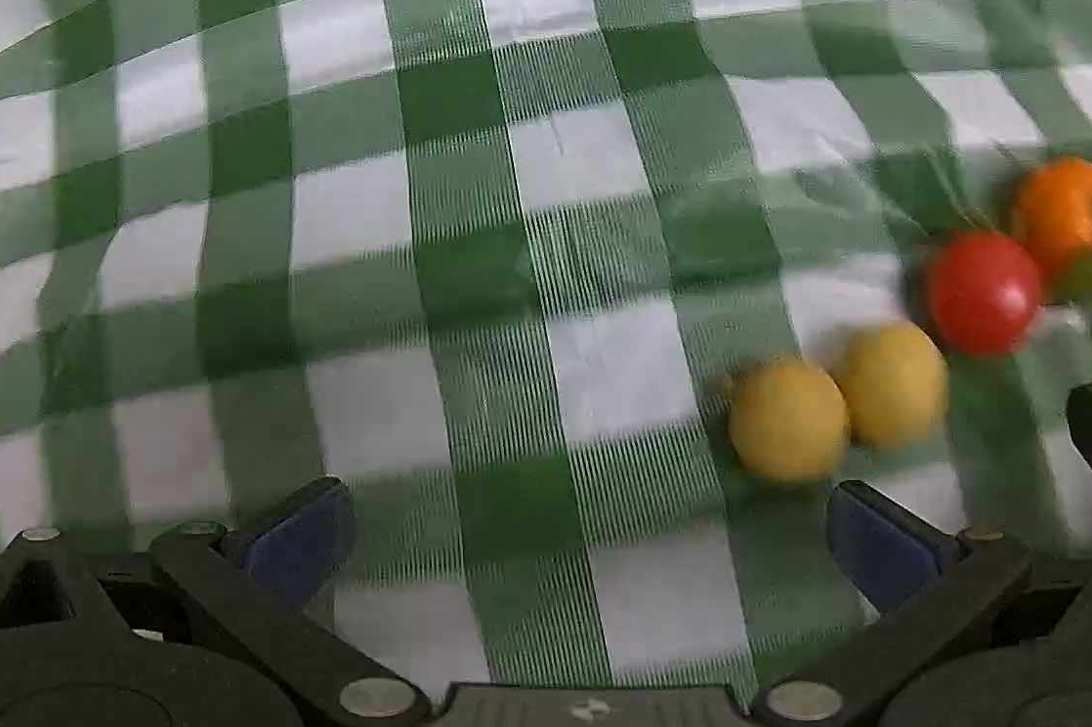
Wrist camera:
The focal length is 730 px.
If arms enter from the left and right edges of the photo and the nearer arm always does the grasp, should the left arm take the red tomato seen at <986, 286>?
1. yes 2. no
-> 2
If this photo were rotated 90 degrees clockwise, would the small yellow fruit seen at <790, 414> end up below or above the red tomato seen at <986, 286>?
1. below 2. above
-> 2
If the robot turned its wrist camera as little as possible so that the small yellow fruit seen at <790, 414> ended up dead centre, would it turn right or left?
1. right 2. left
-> 1
